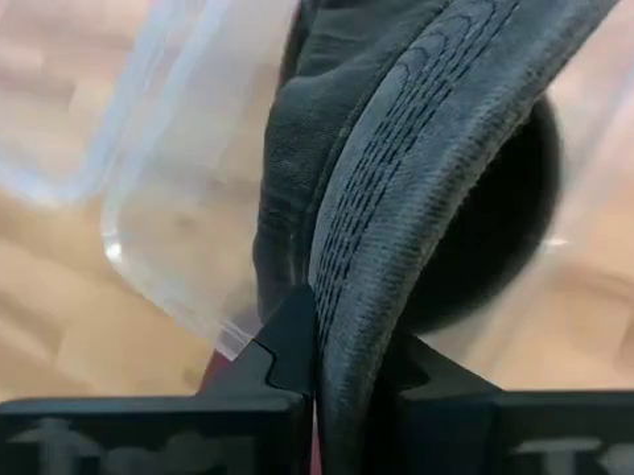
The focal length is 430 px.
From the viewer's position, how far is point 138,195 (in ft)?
1.26

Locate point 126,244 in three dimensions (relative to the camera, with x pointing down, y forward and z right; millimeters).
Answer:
(7, 383, -176)

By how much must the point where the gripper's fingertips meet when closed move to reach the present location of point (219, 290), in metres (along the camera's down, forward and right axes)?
(0.026, 0.246, -0.085)

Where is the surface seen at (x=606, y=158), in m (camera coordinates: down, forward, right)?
(-0.052, 0.293, 0.191)

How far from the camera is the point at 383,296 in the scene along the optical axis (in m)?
0.07

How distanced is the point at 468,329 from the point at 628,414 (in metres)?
0.29

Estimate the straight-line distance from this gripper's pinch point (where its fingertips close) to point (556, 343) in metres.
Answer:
0.24

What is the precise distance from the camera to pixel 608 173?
0.29m

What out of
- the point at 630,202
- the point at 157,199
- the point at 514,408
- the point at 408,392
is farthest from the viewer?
the point at 157,199

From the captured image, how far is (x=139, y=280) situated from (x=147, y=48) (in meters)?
0.22

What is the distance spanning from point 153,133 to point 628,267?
380 millimetres

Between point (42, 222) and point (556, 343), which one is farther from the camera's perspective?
point (42, 222)

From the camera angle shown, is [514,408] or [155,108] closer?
[514,408]

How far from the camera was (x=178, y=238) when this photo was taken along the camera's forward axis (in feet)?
1.21

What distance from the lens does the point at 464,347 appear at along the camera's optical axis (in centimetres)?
30.5

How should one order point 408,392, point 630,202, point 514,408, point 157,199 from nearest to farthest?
point 514,408 → point 408,392 → point 630,202 → point 157,199

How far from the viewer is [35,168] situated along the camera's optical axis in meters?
0.42

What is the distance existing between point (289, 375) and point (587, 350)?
292mm

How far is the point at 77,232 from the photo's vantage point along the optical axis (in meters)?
0.40

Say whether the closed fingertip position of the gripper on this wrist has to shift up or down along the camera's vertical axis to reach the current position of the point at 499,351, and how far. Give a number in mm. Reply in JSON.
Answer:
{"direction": "down", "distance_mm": 59}

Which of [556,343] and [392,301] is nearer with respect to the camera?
[392,301]

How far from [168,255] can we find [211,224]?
51 millimetres

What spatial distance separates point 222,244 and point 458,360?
0.20 metres

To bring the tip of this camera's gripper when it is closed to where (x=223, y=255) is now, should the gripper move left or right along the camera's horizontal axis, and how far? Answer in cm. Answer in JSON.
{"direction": "left", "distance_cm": 8.2}

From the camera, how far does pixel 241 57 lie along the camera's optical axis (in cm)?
36.7

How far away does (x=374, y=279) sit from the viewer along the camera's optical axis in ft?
0.24

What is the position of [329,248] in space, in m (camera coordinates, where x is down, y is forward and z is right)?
(0.002, 0.093, 0.003)
